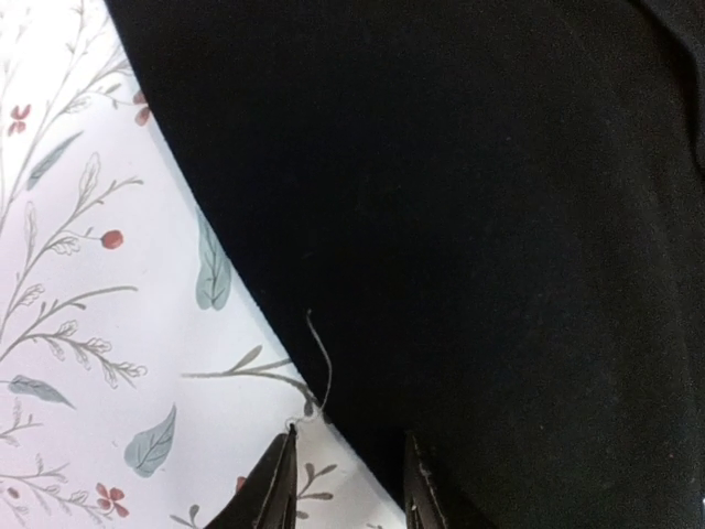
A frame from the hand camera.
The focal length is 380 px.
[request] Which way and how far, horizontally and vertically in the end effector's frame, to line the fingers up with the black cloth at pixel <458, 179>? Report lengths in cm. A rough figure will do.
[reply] 3 centimeters right, 7 centimeters up.
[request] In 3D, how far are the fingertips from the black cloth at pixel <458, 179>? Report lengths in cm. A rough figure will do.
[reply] 8 centimeters.
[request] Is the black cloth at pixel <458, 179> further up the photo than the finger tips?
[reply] Yes.
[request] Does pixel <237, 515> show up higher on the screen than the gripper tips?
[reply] No.
